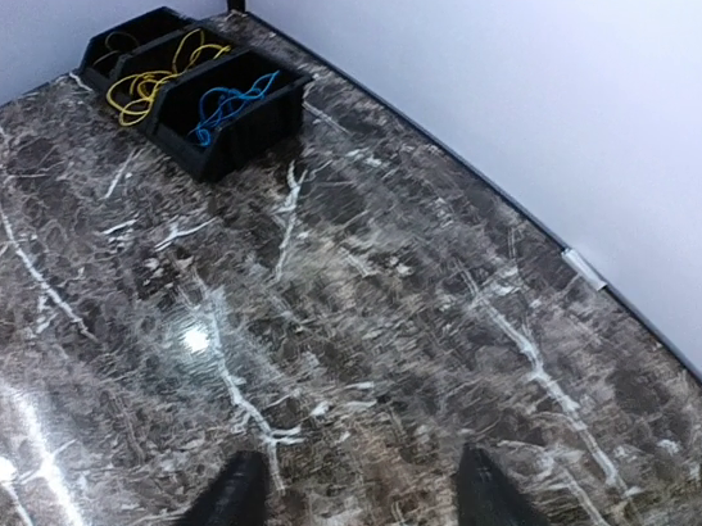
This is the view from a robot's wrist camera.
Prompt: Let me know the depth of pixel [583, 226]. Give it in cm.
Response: Close to 47.3 cm.

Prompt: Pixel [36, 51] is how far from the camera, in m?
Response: 0.581 m.

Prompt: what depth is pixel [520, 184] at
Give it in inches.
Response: 20.5 in, roughly.

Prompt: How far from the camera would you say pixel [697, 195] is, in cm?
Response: About 33.5 cm from the camera.

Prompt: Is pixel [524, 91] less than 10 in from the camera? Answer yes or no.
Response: No

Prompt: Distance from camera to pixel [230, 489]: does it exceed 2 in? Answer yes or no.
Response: Yes

